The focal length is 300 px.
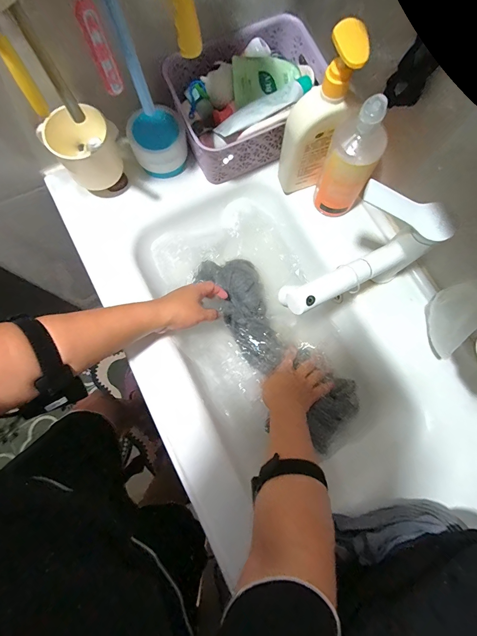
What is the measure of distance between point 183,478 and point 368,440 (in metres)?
0.299

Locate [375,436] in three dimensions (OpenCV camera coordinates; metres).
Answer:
(0.222, 0.193, 0.494)

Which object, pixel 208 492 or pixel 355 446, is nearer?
pixel 208 492

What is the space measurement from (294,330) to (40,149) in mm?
514

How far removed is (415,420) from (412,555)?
18.2cm

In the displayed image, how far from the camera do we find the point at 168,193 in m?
0.524

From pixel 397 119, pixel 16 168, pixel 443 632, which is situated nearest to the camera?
pixel 443 632

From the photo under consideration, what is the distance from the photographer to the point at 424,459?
0.453m

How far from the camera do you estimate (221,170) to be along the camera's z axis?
499 millimetres

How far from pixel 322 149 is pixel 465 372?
0.399m

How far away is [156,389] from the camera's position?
44.7cm

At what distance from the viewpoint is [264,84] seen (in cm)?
47.2

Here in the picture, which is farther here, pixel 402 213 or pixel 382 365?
pixel 382 365

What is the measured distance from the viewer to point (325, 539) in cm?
27.6

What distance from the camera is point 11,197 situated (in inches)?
21.01

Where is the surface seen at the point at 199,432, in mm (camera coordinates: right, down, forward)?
(-56, 166, 442)

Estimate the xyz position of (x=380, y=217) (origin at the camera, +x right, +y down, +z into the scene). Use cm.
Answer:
(24.4, -17.3, 52.0)

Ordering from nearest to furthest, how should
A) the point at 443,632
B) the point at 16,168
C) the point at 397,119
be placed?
the point at 443,632
the point at 397,119
the point at 16,168

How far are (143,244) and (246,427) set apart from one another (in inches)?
14.59

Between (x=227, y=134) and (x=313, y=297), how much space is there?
285 millimetres

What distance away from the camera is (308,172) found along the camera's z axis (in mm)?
486

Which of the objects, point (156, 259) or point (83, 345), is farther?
point (156, 259)

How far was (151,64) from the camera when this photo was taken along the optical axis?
44.0 centimetres
